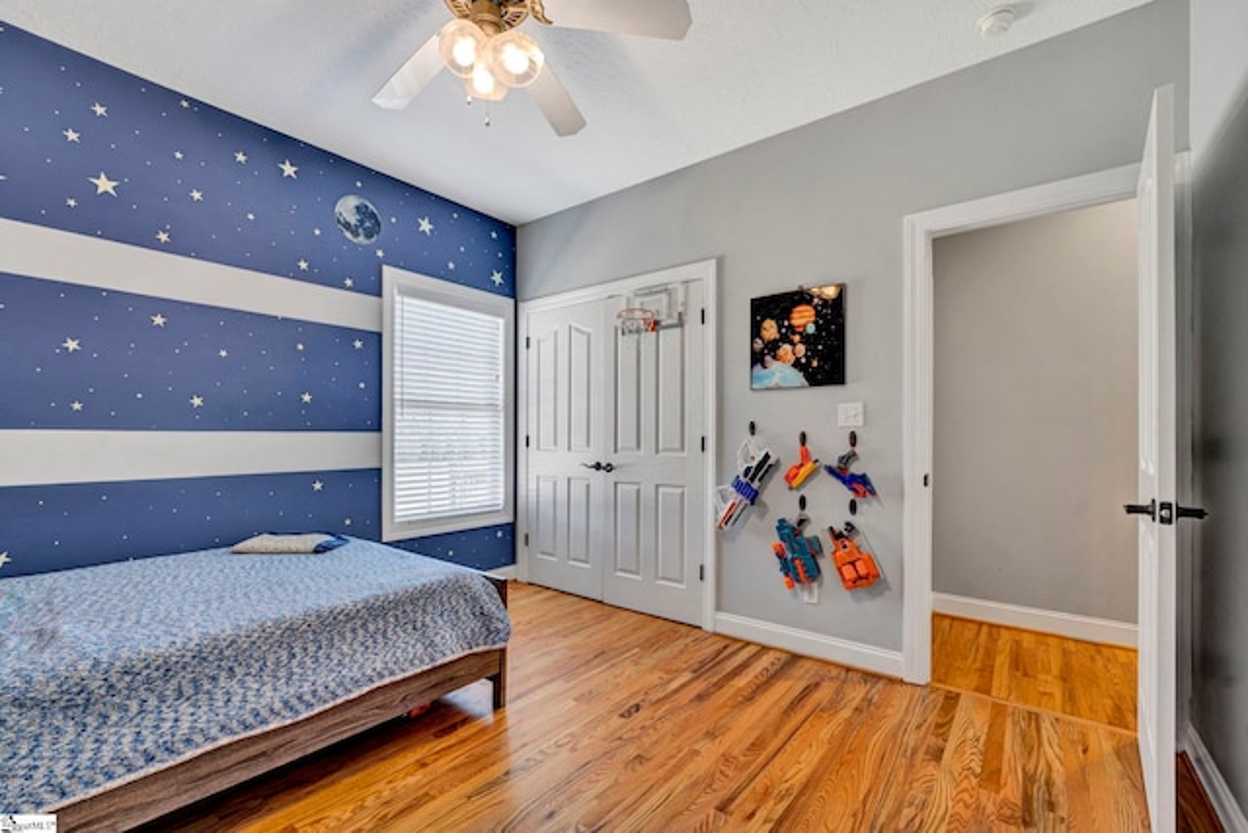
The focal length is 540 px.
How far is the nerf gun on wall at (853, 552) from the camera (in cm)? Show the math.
Edge pixels: (845, 521), (871, 587)
True size ≈ 32.9 cm
Size in pixels = √((871 − 845)² + (587 − 521)²) = 71 px
Depth = focal length × true size / size in pixels = 540 × 32.9 / 71 = 250.2 cm
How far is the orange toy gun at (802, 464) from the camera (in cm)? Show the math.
Edge pixels: (807, 434), (787, 487)
True size ≈ 28.5 cm
Size in pixels = √((807 − 787)² + (487 − 434)²) = 57 px
Depth = focal length × true size / size in pixels = 540 × 28.5 / 57 = 270.0 cm
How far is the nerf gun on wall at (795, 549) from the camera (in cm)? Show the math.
Edge pixels: (782, 517), (799, 586)
True size ≈ 35.4 cm
Size in pixels = √((799 − 782)² + (586 − 517)²) = 71 px
Depth = focal length × true size / size in pixels = 540 × 35.4 / 71 = 269.2 cm
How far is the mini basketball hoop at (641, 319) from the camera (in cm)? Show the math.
Edge pixels: (617, 323), (660, 320)
True size ≈ 26.8 cm
Size in pixels = √((660 − 617)² + (323 − 320)²) = 43 px
Depth = focal length × true size / size in pixels = 540 × 26.8 / 43 = 336.6 cm
